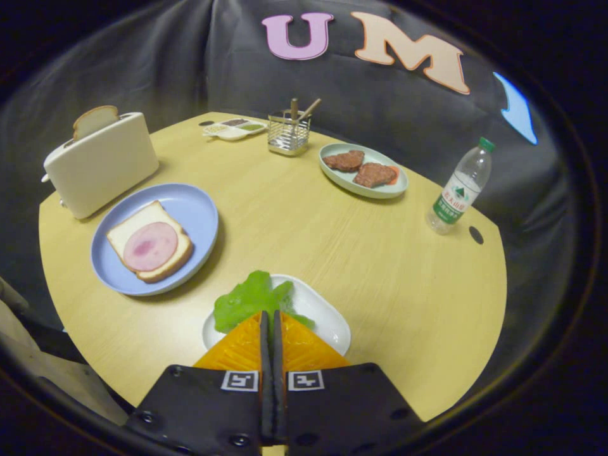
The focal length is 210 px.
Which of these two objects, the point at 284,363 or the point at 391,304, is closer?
the point at 284,363

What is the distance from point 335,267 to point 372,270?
0.177 feet

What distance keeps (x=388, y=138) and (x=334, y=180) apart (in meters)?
0.378

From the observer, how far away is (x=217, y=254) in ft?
0.835

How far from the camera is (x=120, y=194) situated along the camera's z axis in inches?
11.00

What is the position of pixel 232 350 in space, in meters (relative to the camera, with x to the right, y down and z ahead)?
(-0.034, 0.072, 0.084)

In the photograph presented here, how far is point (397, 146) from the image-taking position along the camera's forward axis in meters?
0.582

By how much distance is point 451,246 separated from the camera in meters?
0.326

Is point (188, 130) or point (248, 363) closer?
point (248, 363)

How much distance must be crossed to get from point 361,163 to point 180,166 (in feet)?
1.362

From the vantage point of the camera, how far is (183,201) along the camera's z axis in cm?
29.1

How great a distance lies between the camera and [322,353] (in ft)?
0.281

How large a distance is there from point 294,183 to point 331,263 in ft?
0.643

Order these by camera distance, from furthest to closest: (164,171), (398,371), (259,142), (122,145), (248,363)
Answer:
(259,142) > (164,171) > (122,145) > (398,371) > (248,363)

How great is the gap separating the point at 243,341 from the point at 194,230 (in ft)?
0.706

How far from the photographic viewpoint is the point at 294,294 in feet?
0.715

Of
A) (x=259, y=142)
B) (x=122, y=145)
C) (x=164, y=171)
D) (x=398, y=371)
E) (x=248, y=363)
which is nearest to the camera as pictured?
(x=248, y=363)

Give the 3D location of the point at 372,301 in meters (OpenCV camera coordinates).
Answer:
(0.091, 0.105, 0.241)

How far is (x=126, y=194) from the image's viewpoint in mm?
295

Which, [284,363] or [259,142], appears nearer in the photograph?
[284,363]

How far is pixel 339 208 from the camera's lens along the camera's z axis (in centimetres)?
35.1

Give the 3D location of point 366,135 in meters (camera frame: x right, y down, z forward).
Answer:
(0.219, -0.354, 0.612)

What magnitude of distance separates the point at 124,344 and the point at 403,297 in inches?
14.55
